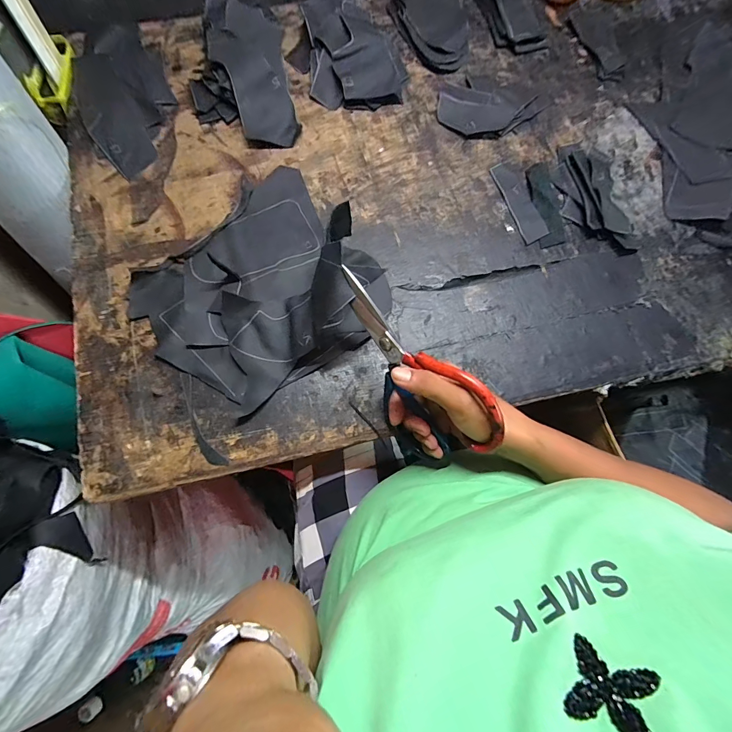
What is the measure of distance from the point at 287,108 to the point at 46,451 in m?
0.533

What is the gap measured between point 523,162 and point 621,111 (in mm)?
162

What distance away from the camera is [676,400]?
1.888 feet

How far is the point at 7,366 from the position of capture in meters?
0.447

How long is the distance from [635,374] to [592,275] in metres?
0.121

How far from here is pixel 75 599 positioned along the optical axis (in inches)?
16.37

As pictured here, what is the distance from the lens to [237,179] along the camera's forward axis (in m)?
0.450

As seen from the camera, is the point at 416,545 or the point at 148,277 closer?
the point at 416,545

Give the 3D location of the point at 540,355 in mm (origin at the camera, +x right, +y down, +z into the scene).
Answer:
(189, -12, 402)

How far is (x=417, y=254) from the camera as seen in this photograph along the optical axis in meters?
0.429

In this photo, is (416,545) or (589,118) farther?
(589,118)

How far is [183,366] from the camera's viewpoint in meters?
0.383

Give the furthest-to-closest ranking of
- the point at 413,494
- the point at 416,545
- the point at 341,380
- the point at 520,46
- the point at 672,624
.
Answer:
the point at 520,46
the point at 341,380
the point at 413,494
the point at 416,545
the point at 672,624

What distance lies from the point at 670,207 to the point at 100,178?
690mm

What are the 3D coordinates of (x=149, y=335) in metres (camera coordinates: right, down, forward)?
(-0.230, -0.033, 0.393)

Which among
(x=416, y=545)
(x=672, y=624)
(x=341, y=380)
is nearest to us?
(x=672, y=624)

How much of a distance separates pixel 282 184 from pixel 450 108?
0.238 m

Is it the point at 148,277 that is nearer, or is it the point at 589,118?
the point at 148,277

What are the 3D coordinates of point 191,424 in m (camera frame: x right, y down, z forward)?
(-0.175, 0.059, 0.370)

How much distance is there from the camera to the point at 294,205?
0.440 meters

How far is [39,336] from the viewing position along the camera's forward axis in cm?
50.1

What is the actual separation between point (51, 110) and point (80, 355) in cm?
36.2

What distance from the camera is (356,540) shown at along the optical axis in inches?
13.01
